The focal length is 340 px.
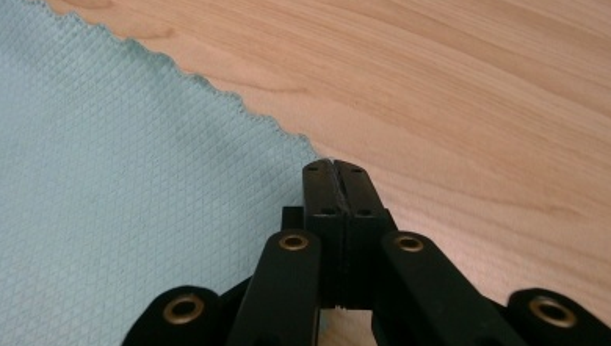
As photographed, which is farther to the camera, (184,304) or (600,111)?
(600,111)

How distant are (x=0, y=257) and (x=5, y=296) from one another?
0.01m

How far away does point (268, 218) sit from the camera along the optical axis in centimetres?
9.9

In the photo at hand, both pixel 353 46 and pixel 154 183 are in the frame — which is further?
pixel 353 46

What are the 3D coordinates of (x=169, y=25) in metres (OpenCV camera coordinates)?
(-0.060, -0.066, 0.151)

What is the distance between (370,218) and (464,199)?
0.219 ft

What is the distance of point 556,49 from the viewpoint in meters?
0.16

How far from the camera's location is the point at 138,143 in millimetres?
126

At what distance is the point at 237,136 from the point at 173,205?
0.109ft

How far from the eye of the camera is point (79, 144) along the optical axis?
0.408 feet

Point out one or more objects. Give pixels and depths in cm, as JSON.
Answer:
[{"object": "cloth", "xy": [115, 165], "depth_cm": 12.2}]

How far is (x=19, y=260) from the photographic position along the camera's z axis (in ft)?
0.35

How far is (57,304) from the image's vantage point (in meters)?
0.10

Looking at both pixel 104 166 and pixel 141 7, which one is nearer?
pixel 104 166

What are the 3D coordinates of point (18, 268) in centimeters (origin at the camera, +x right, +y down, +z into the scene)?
(-9.0, 3.0, 10.5)

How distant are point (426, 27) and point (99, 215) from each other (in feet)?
0.53

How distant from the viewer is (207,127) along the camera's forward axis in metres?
0.13

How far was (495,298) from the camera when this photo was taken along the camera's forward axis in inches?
4.41
